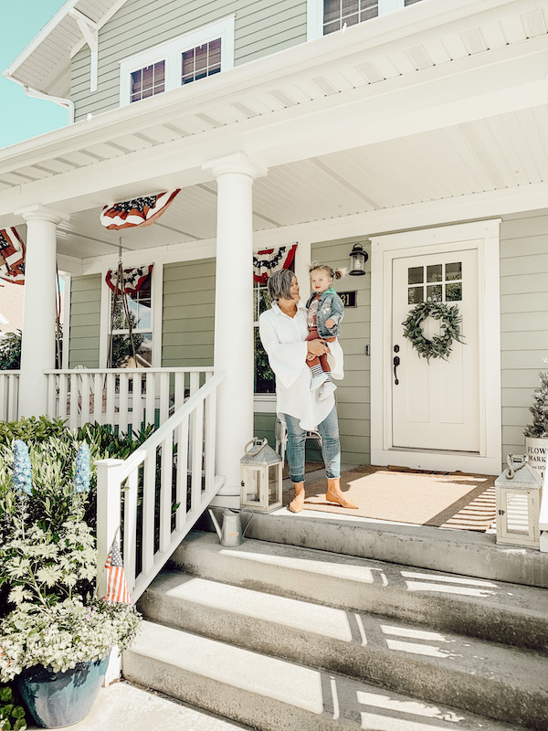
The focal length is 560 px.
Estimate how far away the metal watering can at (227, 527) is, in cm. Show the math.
Endpoints: (212, 524), (247, 524)
Physical size ≈ 20.1 cm
Apparent size = 247 - 212 = 35 px
Distance from the camera = focal length * physical size / apparent size = 560 * 20.1 / 35 = 321.6 cm
